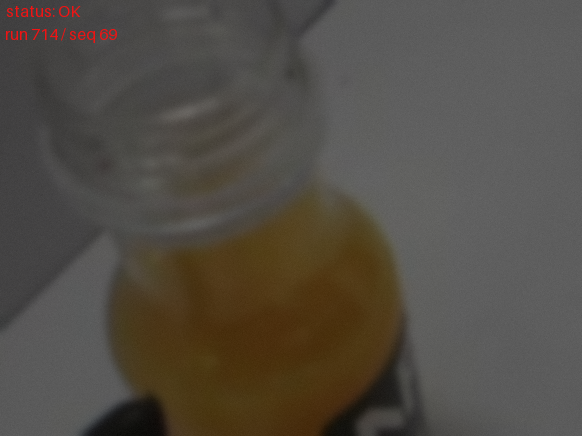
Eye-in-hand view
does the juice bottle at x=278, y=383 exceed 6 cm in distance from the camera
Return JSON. {"value": true}
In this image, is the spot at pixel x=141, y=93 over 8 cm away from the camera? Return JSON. {"value": true}
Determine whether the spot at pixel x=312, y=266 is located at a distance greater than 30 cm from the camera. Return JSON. {"value": false}
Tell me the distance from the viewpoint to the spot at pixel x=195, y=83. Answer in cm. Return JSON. {"value_cm": 12.7}
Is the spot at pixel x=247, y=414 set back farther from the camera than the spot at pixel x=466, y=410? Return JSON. {"value": false}
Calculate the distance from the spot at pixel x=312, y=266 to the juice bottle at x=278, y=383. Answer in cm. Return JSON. {"value_cm": 1.9}
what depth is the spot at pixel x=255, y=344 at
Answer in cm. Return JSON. {"value_cm": 14.6}
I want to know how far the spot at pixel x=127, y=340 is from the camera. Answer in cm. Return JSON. {"value_cm": 15.4}
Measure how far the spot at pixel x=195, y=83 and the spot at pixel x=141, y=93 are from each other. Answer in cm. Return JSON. {"value_cm": 0.7}
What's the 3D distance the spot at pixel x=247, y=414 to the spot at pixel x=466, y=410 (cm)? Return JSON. {"value_cm": 14.6}
